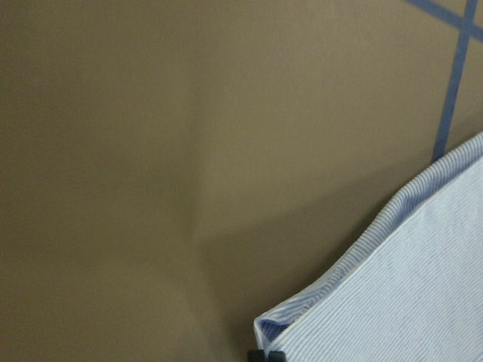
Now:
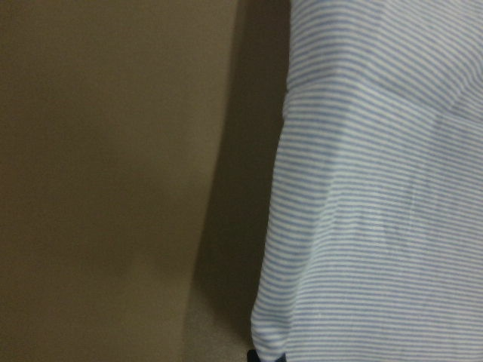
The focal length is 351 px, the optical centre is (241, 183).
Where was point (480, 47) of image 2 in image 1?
out of view
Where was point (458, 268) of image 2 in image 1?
out of view
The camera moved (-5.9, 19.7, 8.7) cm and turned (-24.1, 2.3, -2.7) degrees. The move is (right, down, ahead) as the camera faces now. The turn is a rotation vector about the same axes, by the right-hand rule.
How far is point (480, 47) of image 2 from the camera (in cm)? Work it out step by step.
Same point in image 1: out of view, so can't triangulate
Depth by eye ≈ 17.9 cm
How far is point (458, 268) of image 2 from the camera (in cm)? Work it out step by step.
Same point in image 1: out of view, so can't triangulate
Depth by eye ≈ 20.0 cm
